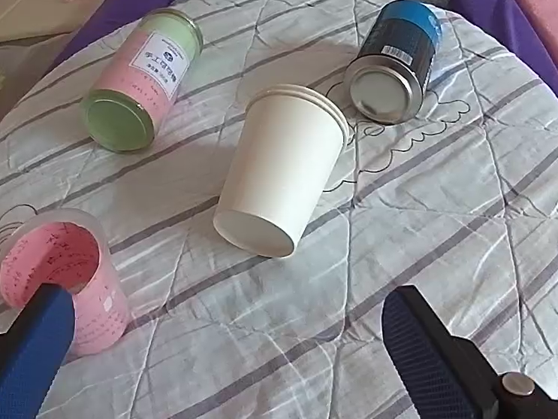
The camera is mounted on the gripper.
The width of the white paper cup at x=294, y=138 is fifty-nine millimetres.
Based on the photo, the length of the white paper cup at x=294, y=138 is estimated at one hundred nine millimetres.
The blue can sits three hundred twenty-seven millimetres from the camera.
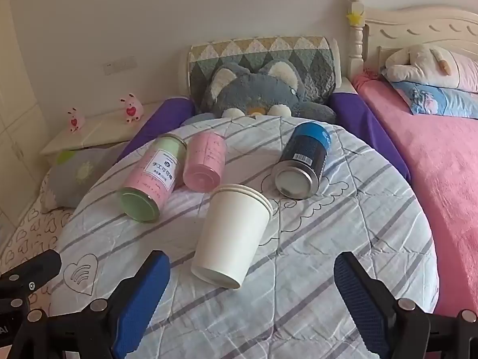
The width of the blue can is fifty-seven millimetres.
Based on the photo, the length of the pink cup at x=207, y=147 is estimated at ninety-two millimetres.
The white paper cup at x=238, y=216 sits two hundred forty-three millimetres from the camera.
